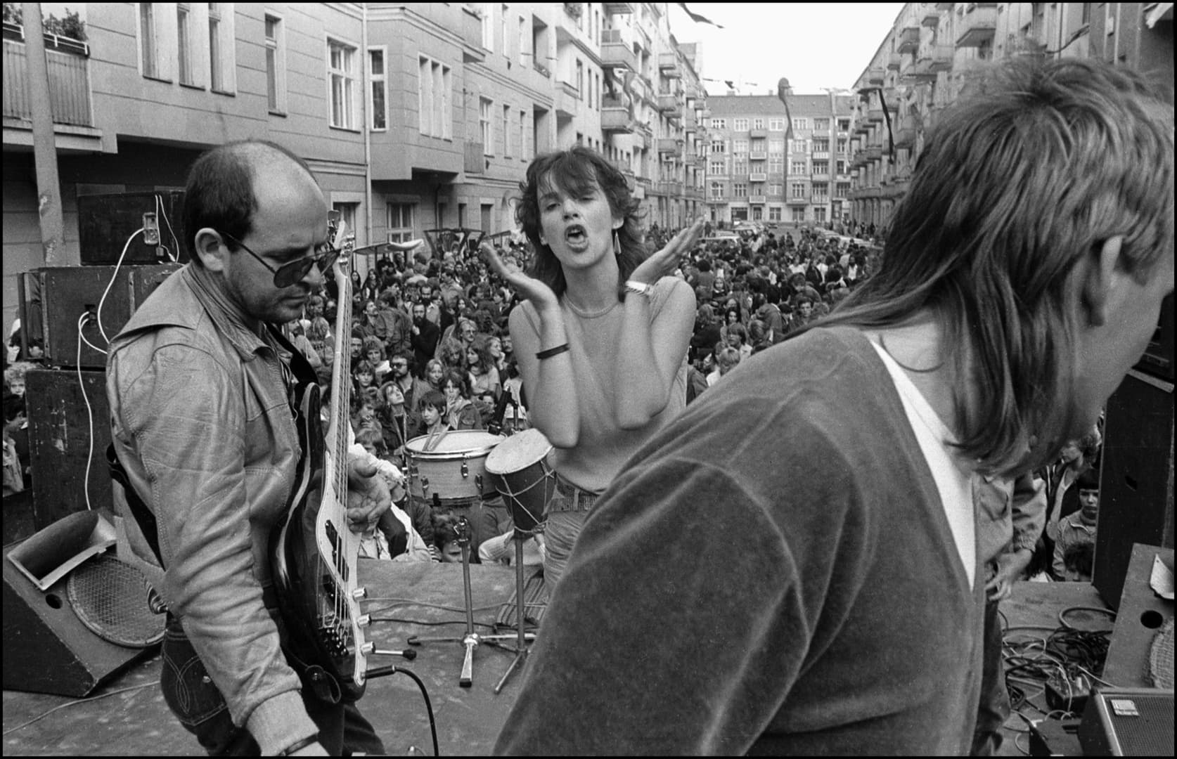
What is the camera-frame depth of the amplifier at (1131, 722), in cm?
266.6
